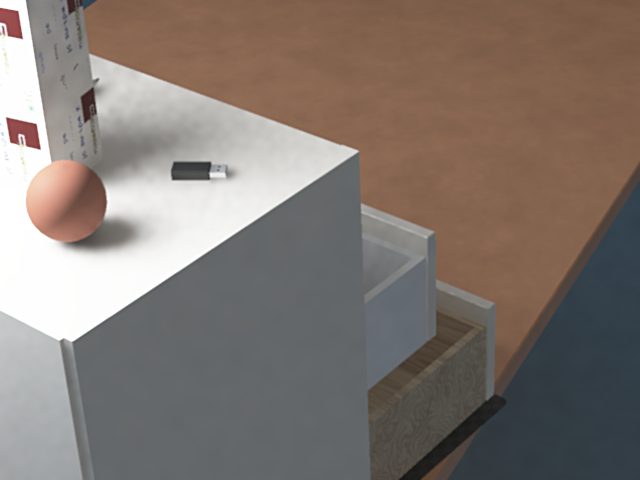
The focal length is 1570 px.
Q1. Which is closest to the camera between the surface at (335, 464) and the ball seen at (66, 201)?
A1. ball seen at (66, 201)

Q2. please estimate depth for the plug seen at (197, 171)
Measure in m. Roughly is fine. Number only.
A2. 1.2

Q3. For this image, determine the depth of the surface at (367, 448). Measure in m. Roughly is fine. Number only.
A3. 1.3

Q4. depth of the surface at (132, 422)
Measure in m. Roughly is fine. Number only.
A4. 1.1

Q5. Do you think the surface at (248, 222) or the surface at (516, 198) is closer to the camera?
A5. surface at (248, 222)

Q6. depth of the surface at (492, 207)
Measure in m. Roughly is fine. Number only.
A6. 1.9

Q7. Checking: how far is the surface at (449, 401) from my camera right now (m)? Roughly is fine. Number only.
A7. 1.5

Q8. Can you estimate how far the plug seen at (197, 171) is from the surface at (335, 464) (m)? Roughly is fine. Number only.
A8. 0.3

